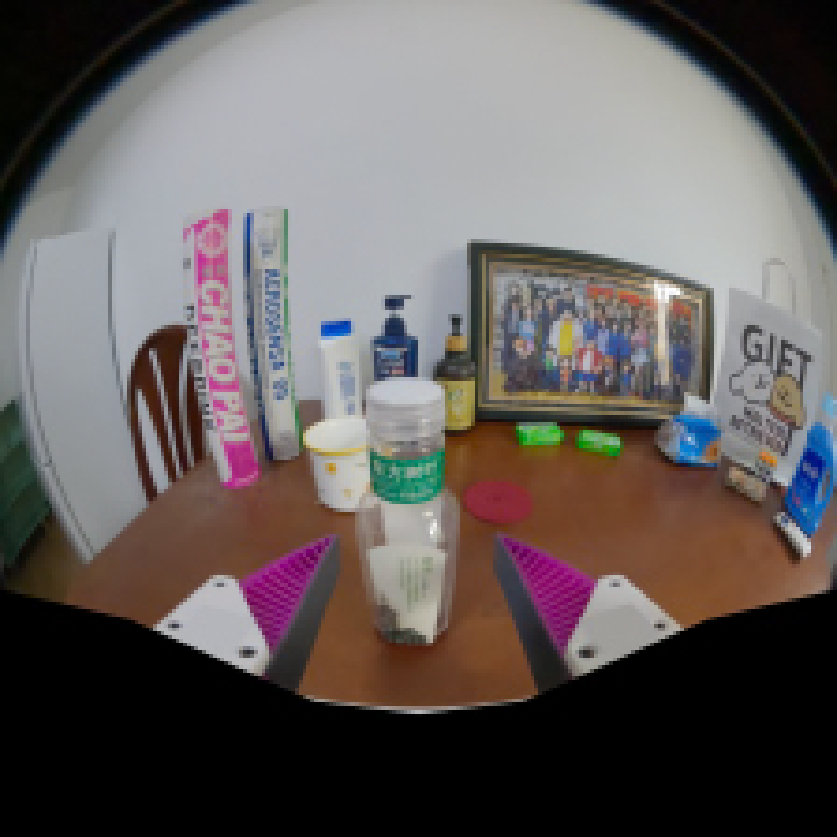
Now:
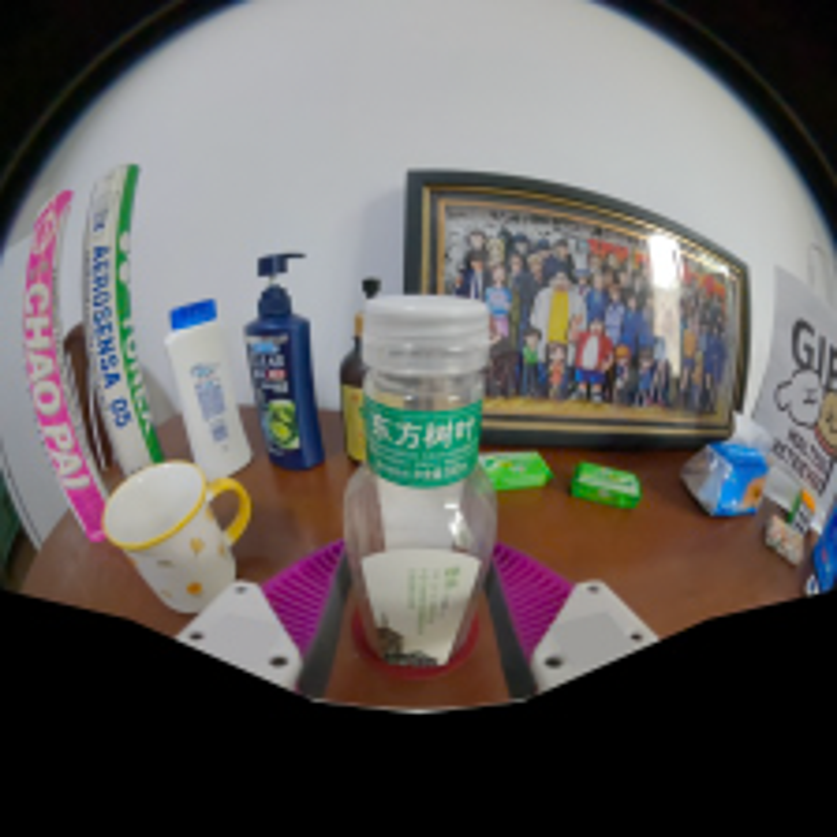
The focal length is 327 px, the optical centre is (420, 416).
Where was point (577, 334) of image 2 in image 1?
[578, 349]
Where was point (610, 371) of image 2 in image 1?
[601, 373]
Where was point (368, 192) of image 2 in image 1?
[438, 250]
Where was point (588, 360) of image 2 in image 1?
[586, 366]
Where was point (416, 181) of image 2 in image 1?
[475, 249]
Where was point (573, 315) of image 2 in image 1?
[575, 337]
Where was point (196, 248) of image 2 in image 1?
[297, 276]
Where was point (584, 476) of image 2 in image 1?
[585, 437]
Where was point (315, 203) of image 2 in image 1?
[400, 254]
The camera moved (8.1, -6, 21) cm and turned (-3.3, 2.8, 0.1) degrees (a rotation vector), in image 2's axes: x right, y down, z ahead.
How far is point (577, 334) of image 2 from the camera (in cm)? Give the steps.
Match in image 1: (578, 349)
Lens distortion: too large to triangulate
Estimated depth ≈ 36.5 cm
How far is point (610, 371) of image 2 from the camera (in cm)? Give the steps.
Match in image 1: (601, 373)
Lens distortion: too large to triangulate
Estimated depth ≈ 37.3 cm
